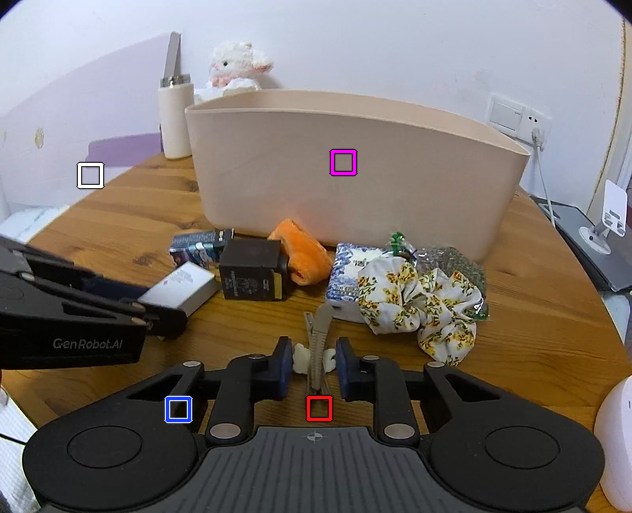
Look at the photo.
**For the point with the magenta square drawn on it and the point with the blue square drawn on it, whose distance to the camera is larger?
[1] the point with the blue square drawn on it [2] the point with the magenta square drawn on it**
2

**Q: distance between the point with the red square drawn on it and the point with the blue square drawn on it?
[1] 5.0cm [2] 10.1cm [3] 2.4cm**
2

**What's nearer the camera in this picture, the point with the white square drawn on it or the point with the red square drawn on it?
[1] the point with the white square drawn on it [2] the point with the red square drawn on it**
2

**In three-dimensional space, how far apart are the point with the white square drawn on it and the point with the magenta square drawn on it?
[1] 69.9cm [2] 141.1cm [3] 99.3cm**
3

